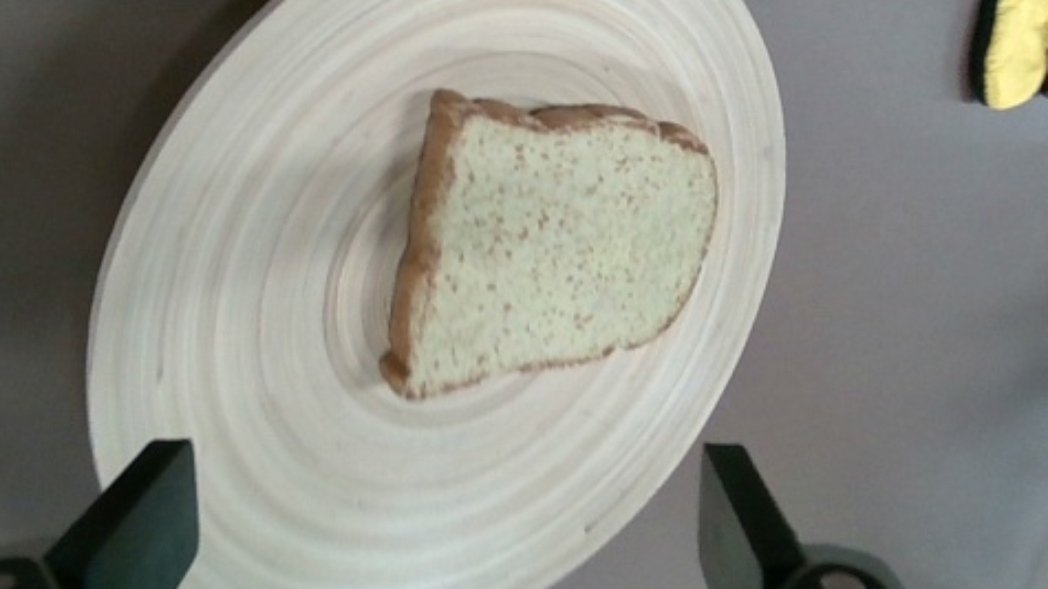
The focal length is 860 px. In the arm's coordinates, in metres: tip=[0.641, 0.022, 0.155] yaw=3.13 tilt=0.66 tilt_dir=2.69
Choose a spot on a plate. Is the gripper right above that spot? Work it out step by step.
Plate: pixel (373, 523)
Where the gripper would land: (222, 255)
Offset right in the picture ≈ 0.046 m
Offset up in the picture ≈ -0.136 m
Picture right, in the arm's axes = (cos(yaw), sin(yaw)) = (cos(3.13), sin(3.13)) = (-1.000, 0.012)
Picture up, in the arm's axes = (-sin(yaw), cos(yaw)) = (-0.012, -1.000)
Move = offset right * picture right + offset up * picture up = 0.046 * (-1.000, 0.012) + (-0.136) * (-0.012, -1.000) = (-0.044, 0.137) m
Goal = tip + move = (0.641, 0.022) + (-0.044, 0.137) = (0.597, 0.159) m
Distance to move = sqrt((-0.044)^2 + 0.137^2) = 0.144 m
Lined up (within 0.02 m)? 0.144 >= 0.02, so no
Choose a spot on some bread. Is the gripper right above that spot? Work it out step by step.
Bread: pixel (561, 221)
Where the gripper would land: (222, 255)
Offset right in the picture ≈ 0.129 m
Offset up in the picture ≈ -0.021 m (measured in the arm's xy plane; from this camera angle, the point appears above the landing spot)
Picture right, in the arm's axes = (cos(yaw), sin(yaw)) = (cos(3.13), sin(3.13)) = (-1.000, 0.012)
Picture up, in the arm's axes = (-sin(yaw), cos(yaw)) = (-0.012, -1.000)
Move = offset right * picture right + offset up * picture up = 0.129 * (-1.000, 0.012) + (-0.021) * (-0.012, -1.000) = (-0.129, 0.023) m
Goal = tip + move = (0.641, 0.022) + (-0.129, 0.023) = (0.512, 0.045) m
Distance to move = sqrt((-0.129)^2 + 0.023^2) = 0.131 m
Lined up (within 0.02 m)? 0.131 >= 0.02, so no
